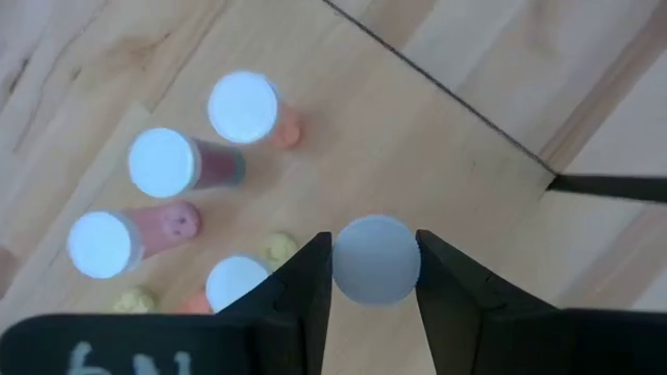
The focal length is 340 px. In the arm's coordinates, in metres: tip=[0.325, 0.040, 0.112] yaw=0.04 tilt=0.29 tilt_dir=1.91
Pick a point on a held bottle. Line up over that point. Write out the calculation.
Held bottle: at (376, 259)
Where the gripper would land: (368, 246)
Error right in the picture ≈ 0.002 m
Error up in the picture ≈ -0.001 m
Picture right, in the arm's axes = (cos(yaw), sin(yaw)) = (cos(0.04), sin(0.04)) = (0.999, 0.040)
Picture up, in the arm's axes = (-sin(yaw), cos(yaw)) = (-0.040, 0.999)
Move = error right * picture right + error up * picture up = 0.002 * (0.999, 0.040) + (-0.001) * (-0.040, 0.999) = (0.002, -0.001) m
New position = tip + move = (0.325, 0.040) + (0.002, -0.001) = (0.327, 0.039) m
Length of the move = sqrt(0.002^2 + (-0.001)^2) = 0.002 m
Lined up before moving (within 0.02 m)? 0.002 < 0.02, so yes
